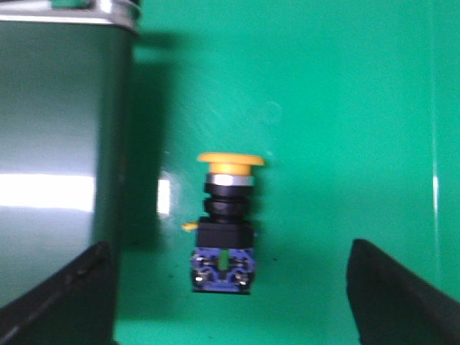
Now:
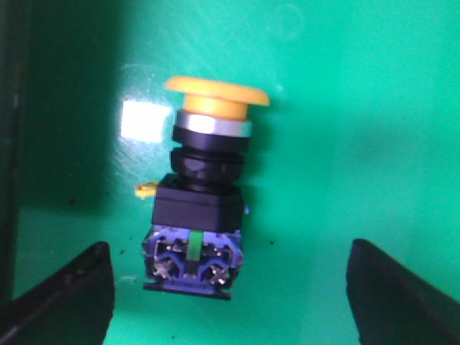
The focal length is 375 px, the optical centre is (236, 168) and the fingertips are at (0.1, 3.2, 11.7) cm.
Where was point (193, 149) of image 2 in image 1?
[219, 196]
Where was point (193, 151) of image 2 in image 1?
[218, 197]
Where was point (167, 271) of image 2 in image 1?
[207, 278]
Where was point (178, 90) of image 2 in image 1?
[207, 161]
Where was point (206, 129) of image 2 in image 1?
[226, 183]
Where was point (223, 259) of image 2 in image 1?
[243, 267]
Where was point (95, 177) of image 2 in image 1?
[151, 224]
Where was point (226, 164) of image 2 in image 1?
[240, 204]
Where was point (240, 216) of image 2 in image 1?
[251, 237]
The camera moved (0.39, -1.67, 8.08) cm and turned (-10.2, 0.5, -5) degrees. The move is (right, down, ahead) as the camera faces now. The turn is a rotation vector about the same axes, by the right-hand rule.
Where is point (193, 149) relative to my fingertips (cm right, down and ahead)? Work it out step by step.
Same point in image 1: (219, 196)
Lens distortion: small
Corrected for the turn = (219, 196) rotated by (10.2, -0.5, 5) degrees = (216, 127)
Parallax in x = 216 - 193 = 23 px
Pixels from centre = 216 - 236 = -20 px
Depth = (focal length * move right - pixels from centre * move ahead) / parallax = (375 * 0.39 - (-20) * 8.08) / 23 = (146.25 - (-161.6)) / 23 = 307.85 / 23 = 13.4 cm
Right of the camera = (x - centre x) * depth / focal length = (193 - 236) * 13.4 / 375 = -1.5 cm
Down from the camera = (y - centre y) * depth / focal length = (149 - 168) * 13.4 / 375 = -0.7 cm
From the fingertips = (right, down, depth) - fingertips = (-1.5, -0.7, 13.4) - (0.1, 3.2, 11.7) = (-1.6, -3.9, 1.7) cm
If I closed now, would that point be between the fingertips? no
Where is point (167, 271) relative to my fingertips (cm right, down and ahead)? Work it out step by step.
Same point in image 1: (207, 278)
Lens distortion: small
Corrected for the turn = (207, 278) rotated by (10.2, -0.5, 5) degrees = (198, 206)
Parallax in y = 206 - 271 = -65 px
Pixels from centre = 206 - 168 = 38 px
Depth = (focal length * move down - pixels from centre * move ahead) / parallax = (375 * (-1.67) - 38 * 8.08) / (-65) = (-626.25 - 307.04) / (-65) = -933.29 / (-65) = 14.4 cm
Right of the camera = (x - centre x) * depth / focal length = (167 - 236) * 14.4 / 375 = -2.6 cm
Down from the camera = (y - centre y) * depth / focal length = (271 - 168) * 14.4 / 375 = 4.0 cm
From the fingertips = (right, down, depth) - fingertips = (-2.6, 4.0, 14.4) - (0.1, 3.2, 11.7) = (-2.7, 0.8, 2.7) cm
If I closed now, would that point be between the fingertips? no
